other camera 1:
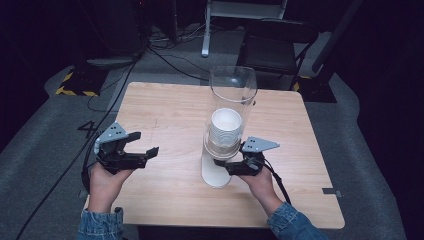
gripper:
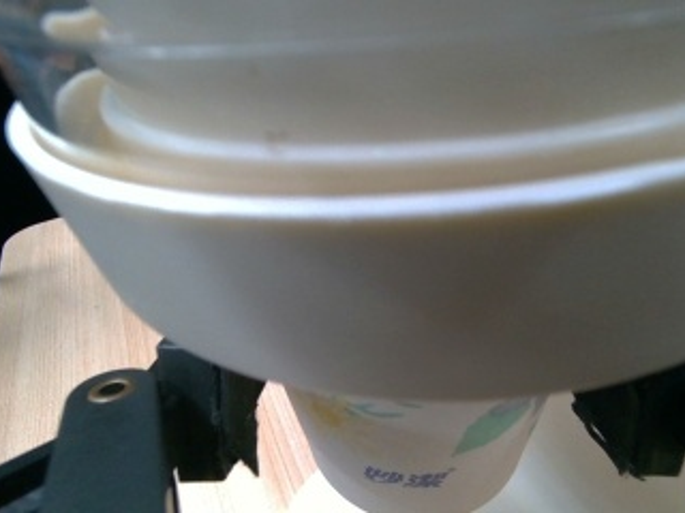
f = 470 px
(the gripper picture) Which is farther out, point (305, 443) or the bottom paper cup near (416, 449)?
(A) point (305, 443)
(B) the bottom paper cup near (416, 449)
(A) point (305, 443)
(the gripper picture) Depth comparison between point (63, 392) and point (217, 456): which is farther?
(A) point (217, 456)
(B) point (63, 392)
(B) point (63, 392)
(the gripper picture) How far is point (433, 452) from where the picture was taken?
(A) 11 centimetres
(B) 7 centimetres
(B) 7 centimetres
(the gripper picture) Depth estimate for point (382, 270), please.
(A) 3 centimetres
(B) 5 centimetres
(B) 5 centimetres
